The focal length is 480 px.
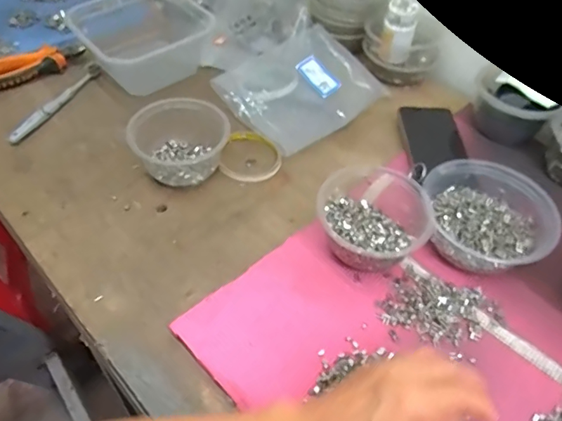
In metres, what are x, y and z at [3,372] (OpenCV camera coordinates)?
(-0.535, 0.312, 0.929)

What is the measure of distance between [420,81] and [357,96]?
0.11 metres

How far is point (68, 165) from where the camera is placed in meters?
0.58

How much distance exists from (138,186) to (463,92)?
484 millimetres

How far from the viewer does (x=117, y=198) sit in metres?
0.56

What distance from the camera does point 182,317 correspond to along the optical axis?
1.480 ft

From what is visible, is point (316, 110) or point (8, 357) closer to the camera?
point (316, 110)

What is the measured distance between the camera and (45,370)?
97.3 centimetres

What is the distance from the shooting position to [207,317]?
0.45 metres

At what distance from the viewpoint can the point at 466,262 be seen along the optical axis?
487 mm

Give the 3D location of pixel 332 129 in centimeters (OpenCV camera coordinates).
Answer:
(6.9, -10.9, 64.7)

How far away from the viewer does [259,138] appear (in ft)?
2.08

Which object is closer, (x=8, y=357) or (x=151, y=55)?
(x=151, y=55)

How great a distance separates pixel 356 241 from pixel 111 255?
252mm

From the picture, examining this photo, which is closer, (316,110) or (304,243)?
(304,243)

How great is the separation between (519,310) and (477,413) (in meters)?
0.18

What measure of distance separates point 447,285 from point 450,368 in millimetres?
163

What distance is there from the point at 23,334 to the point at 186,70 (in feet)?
1.79

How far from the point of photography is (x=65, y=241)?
1.676 feet

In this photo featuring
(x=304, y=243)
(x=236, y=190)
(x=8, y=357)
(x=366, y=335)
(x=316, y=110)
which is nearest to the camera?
(x=366, y=335)

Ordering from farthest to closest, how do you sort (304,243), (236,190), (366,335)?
1. (236,190)
2. (304,243)
3. (366,335)

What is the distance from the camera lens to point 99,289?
1.571 feet

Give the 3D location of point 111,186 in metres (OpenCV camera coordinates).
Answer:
(-0.201, -0.029, 0.572)
